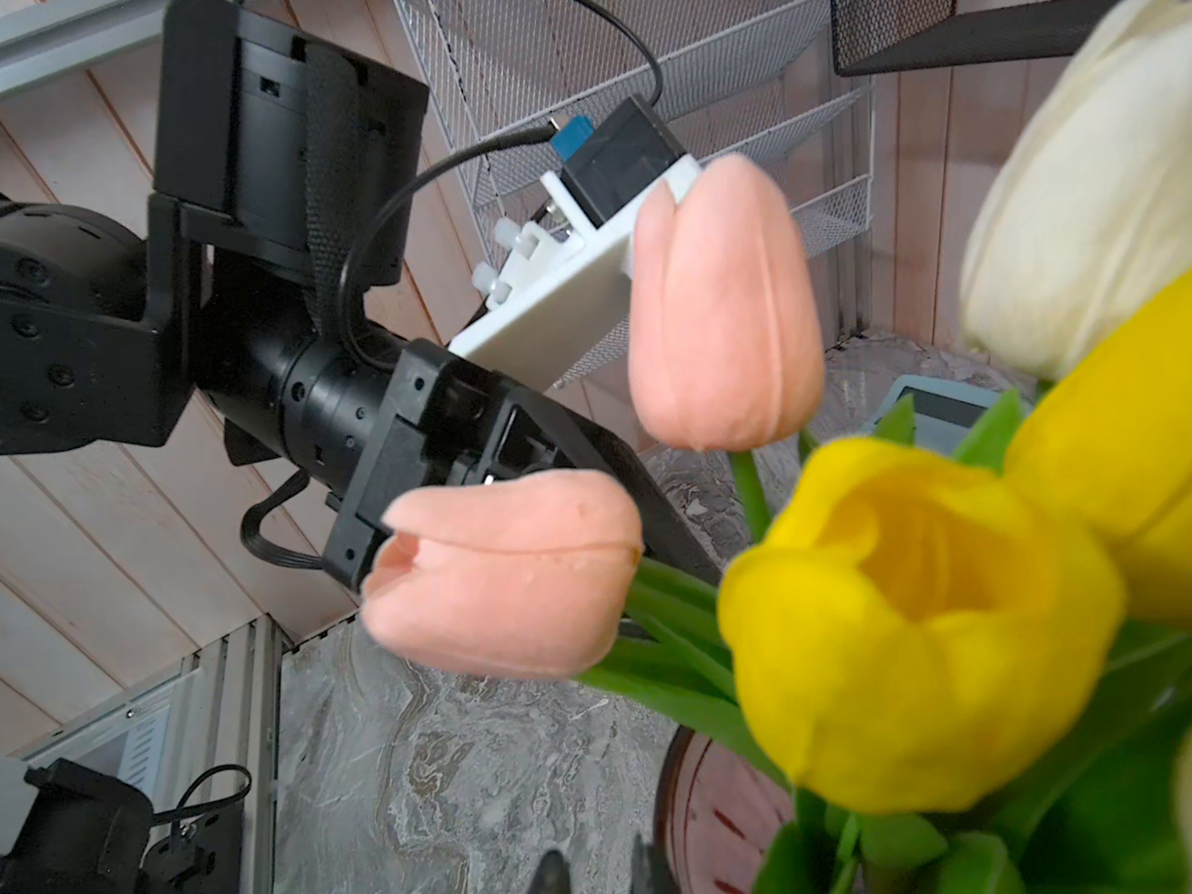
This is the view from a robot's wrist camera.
Input: Tell me how wide the pink tulip at (505, 563) is.
(a) 7.6 centimetres
(b) 3.9 centimetres
Output: (b) 3.9 centimetres
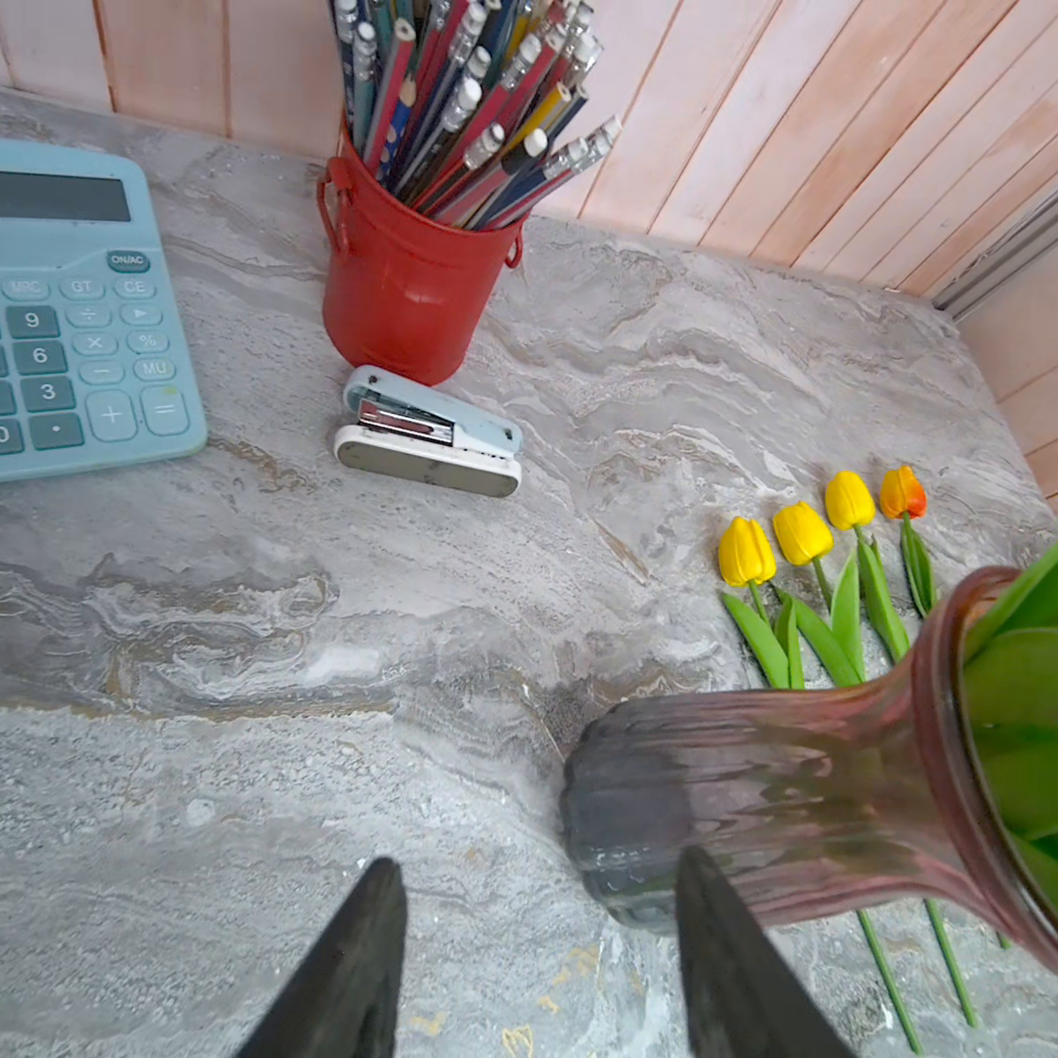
Input: Tell me how wide the stapler at (419, 435) is.
(a) 38.3 centimetres
(b) 9.5 centimetres
(c) 4.7 centimetres
(d) 19.1 centimetres
Output: (c) 4.7 centimetres
